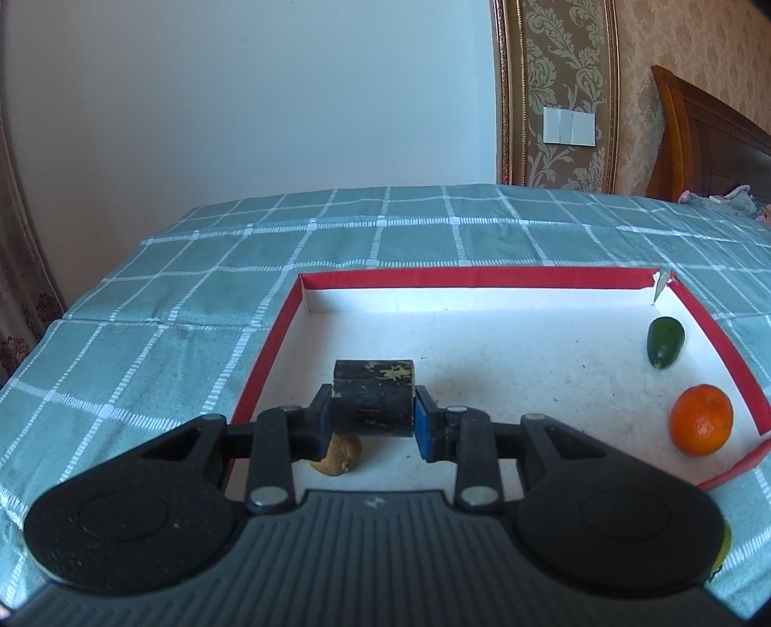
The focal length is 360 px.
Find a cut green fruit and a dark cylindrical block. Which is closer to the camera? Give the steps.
Cut green fruit: at (665, 332), depth: about 18.9 cm
Dark cylindrical block: at (370, 401), depth: about 12.9 cm
Compare the depths: 12.9 < 18.9
Closer: dark cylindrical block
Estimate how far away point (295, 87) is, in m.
0.639
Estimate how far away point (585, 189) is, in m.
0.806
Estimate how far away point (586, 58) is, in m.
0.615
